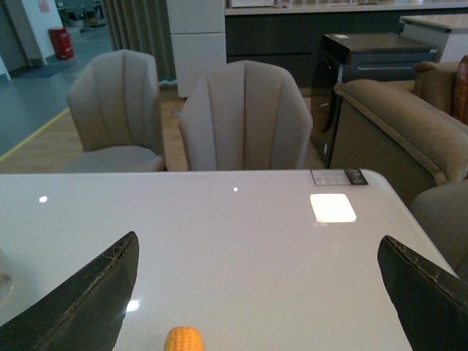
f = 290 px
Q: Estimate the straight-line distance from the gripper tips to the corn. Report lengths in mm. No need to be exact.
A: 329
